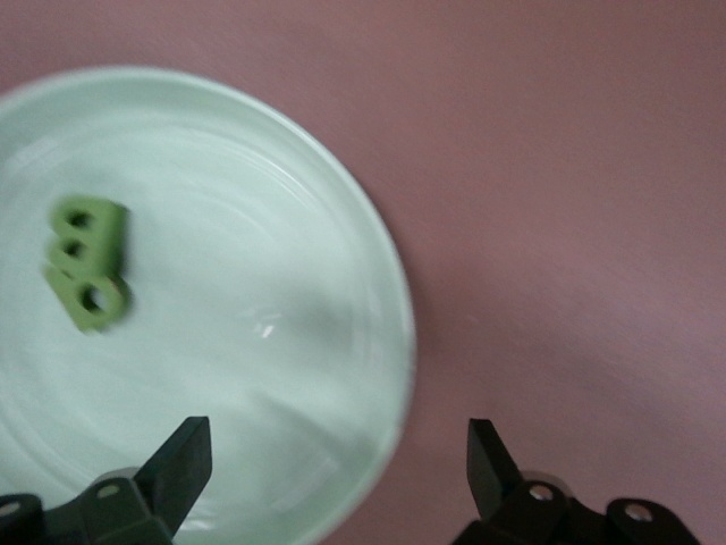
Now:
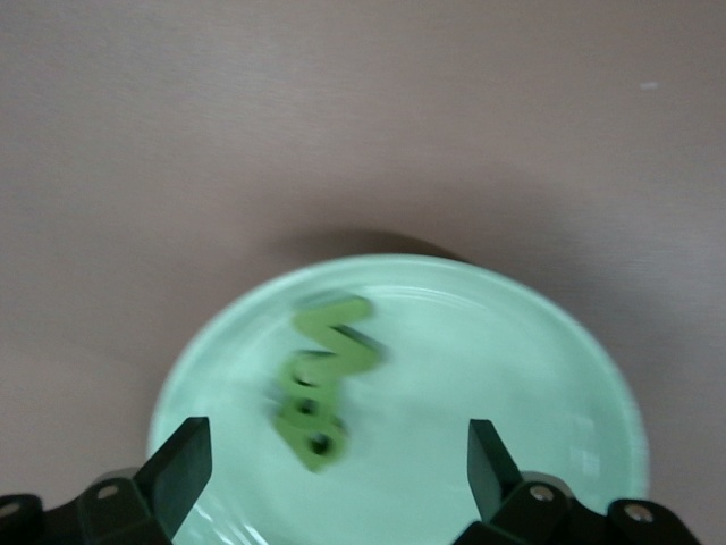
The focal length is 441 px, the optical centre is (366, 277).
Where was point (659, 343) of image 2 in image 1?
[464, 232]
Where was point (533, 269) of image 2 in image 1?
[334, 136]
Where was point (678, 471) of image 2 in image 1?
[485, 382]
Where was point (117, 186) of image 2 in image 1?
out of view
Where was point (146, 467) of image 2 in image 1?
on the gripper
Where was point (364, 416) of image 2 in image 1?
[150, 280]
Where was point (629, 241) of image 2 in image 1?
[431, 116]
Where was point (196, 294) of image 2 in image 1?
out of view
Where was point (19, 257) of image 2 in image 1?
out of view
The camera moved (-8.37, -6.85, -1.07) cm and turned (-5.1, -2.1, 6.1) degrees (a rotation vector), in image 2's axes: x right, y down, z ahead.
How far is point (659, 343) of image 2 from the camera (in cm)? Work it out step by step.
Match in image 1: (464, 232)
Lens distortion: small
With the camera's turn undone = (464, 232) rotated by (5.1, 2.1, -6.1) degrees = (475, 180)
Parallax in x = 475 - 659 = -184 px
Pixels from centre = 475 - 366 = 109 px
Depth = (focal length * move right - pixels from centre * move ahead) / parallax = (441 * (-8.37) - 109 * (-1.07)) / (-184) = (-3691.17 - (-116.63)) / (-184) = -3574.54 / (-184) = 19.4 cm
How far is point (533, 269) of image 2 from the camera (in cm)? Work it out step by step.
Match in image 1: (334, 136)
Lens distortion: small
With the camera's turn undone = (334, 136) rotated by (5.1, 2.1, -6.1) degrees = (332, 95)
Parallax in x = 332 - 533 = -201 px
Pixels from centre = 332 - 366 = -34 px
Depth = (focal length * move right - pixels from centre * move ahead) / parallax = (441 * (-8.37) - (-34) * (-1.07)) / (-201) = (-3691.17 - 36.38) / (-201) = -3727.55 / (-201) = 18.5 cm
